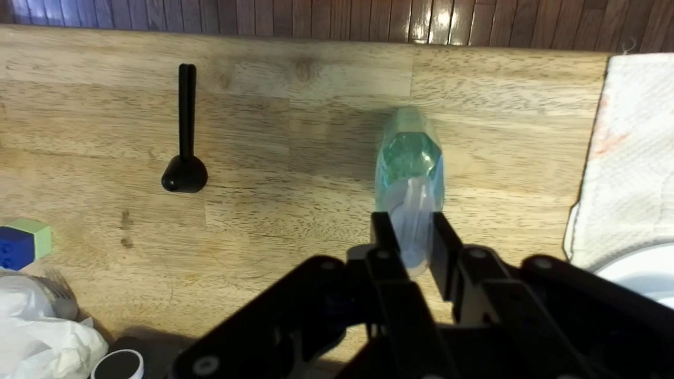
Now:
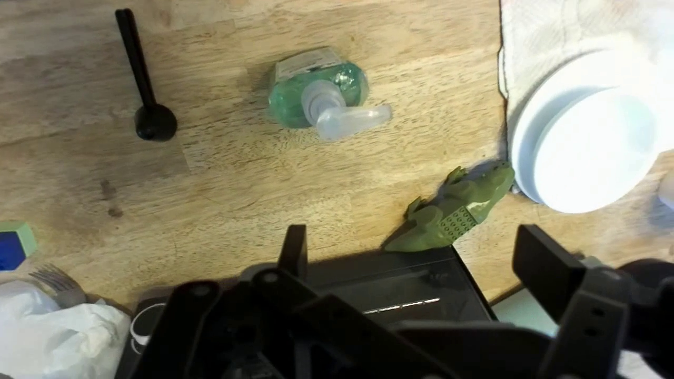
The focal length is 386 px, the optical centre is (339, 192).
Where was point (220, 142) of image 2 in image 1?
[243, 209]
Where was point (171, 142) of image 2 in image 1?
[196, 195]
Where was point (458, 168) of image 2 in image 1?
hidden
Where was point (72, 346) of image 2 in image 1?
[41, 361]
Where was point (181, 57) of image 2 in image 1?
[229, 120]
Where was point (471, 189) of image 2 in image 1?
hidden
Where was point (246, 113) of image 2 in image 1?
[276, 189]
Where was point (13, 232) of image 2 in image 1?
[31, 234]
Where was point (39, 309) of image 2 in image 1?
[28, 313]
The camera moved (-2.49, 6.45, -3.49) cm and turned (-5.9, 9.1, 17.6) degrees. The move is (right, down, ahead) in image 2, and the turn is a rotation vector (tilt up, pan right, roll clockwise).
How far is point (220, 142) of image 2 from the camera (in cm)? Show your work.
Same point in image 1: (243, 209)
Lens distortion: small
Corrected for the turn = (243, 209) rotated by (5.9, -9.1, -17.6) degrees = (180, 209)
Parallax in y = 209 - 142 = 67 px
Pixels from centre = 209 - 192 = 17 px
Depth = (focal length * move down - pixels from centre * move ahead) / parallax = (386 * 6.45 - 17 * (-3.49)) / 67 = (2489.7 - (-59.33)) / 67 = 2549.03 / 67 = 38.0 cm
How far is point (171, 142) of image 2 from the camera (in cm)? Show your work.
Same point in image 1: (196, 195)
Lens distortion: small
Corrected for the turn = (196, 195) rotated by (5.9, -9.1, -17.6) degrees = (125, 211)
Parallax in y = 211 - 142 = 69 px
Pixels from centre = 211 - 192 = 19 px
Depth = (focal length * move down - pixels from centre * move ahead) / parallax = (386 * 6.45 - 19 * (-3.49)) / 69 = (2489.7 - (-66.31)) / 69 = 2556.01 / 69 = 37.0 cm
